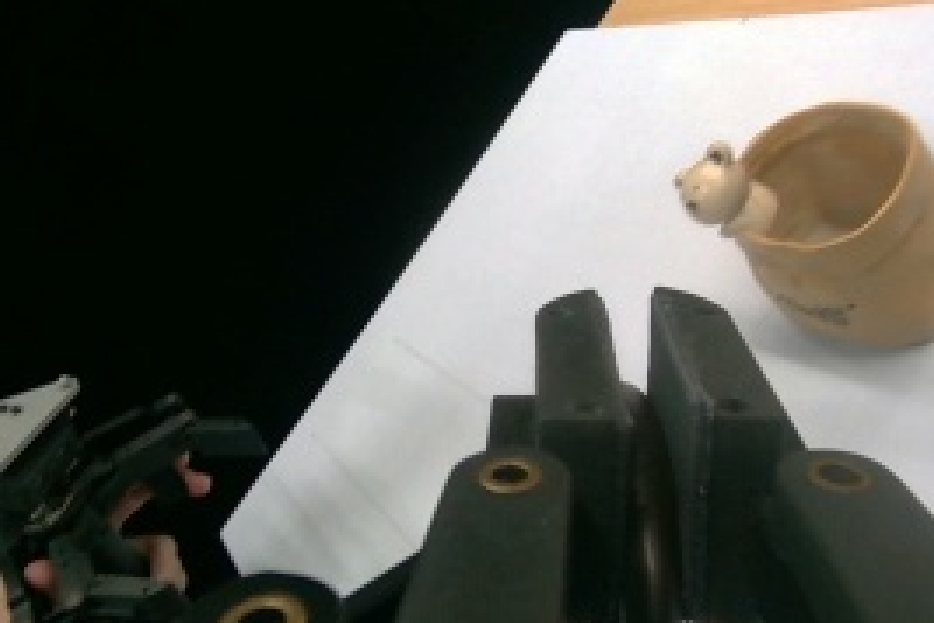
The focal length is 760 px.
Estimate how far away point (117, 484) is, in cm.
41.2
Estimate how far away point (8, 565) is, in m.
0.371
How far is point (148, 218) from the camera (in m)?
1.080
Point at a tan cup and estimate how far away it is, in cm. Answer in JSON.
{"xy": [862, 257], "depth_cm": 26.5}
